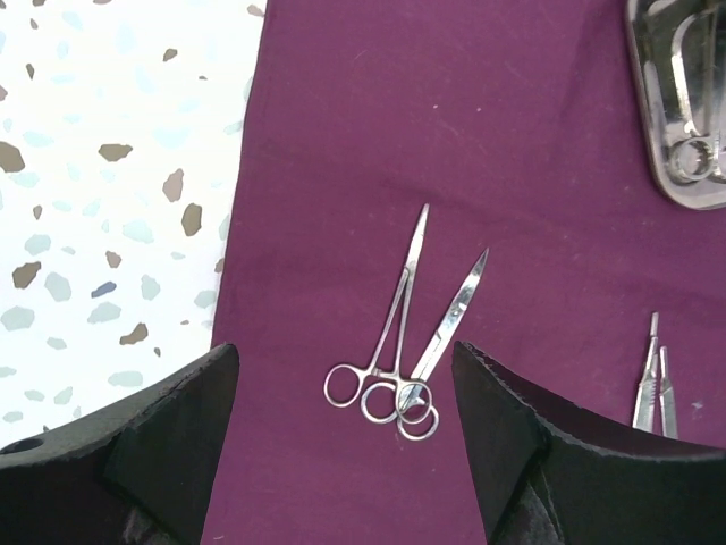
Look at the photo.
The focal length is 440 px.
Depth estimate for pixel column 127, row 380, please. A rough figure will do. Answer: 28 cm.
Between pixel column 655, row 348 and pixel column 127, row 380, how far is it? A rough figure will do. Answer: 35 cm.
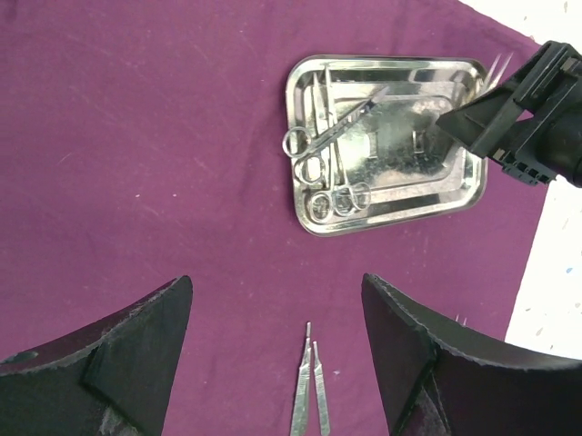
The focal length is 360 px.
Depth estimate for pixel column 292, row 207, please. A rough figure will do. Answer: 34 cm.
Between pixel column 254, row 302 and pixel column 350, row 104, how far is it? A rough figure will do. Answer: 21 cm.
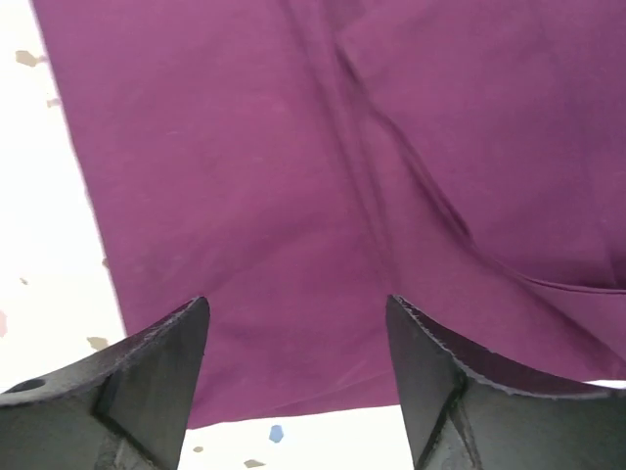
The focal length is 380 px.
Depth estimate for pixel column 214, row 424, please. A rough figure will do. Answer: 26 cm.
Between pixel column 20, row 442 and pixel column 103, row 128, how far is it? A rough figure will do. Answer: 25 cm.
